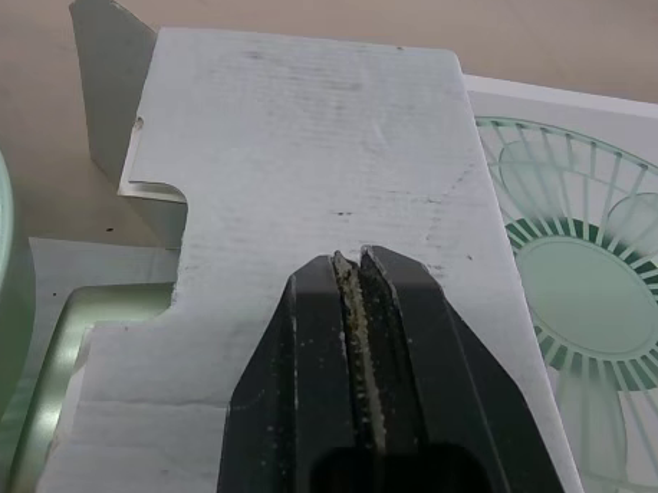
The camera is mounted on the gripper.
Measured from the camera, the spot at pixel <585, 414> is 5 in away.
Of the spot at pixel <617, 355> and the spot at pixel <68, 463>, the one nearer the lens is the spot at pixel <68, 463>.
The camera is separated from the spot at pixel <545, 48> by 14 in.
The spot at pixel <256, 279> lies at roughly 4 in from the camera.
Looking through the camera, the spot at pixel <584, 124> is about 6 in away.
